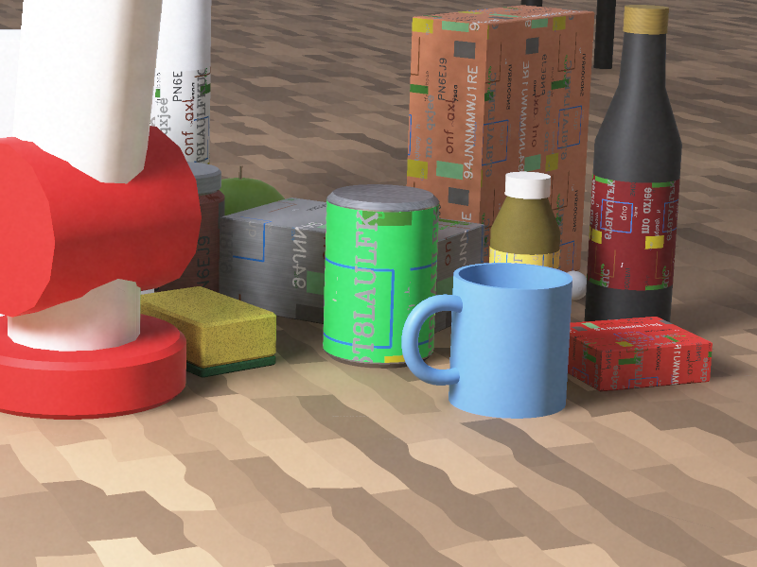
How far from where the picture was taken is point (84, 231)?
3.698 feet

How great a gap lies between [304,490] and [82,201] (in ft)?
0.73

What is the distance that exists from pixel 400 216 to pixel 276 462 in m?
0.23

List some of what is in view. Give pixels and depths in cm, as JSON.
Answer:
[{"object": "mug", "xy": [501, 339], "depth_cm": 116.8}, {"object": "can", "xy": [378, 271], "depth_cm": 125.9}]

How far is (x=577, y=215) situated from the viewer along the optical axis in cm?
156.4

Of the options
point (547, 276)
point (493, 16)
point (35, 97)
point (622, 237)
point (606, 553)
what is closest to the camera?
point (606, 553)

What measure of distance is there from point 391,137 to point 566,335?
105.3 centimetres

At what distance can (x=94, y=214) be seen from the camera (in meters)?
1.13

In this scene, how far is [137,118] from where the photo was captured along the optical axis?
1146 millimetres

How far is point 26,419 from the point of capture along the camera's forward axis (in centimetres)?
114.7

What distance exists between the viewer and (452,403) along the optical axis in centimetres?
120.2

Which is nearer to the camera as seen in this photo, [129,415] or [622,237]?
[129,415]

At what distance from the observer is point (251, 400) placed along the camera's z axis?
119.9 centimetres

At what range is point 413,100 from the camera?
4.789 feet

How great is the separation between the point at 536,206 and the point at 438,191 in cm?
17.7

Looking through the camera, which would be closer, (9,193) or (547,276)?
(9,193)

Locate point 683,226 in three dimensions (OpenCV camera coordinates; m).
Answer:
(0.276, -0.052, 1.771)

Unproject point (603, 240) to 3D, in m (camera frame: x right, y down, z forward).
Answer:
(0.154, -0.030, 1.345)
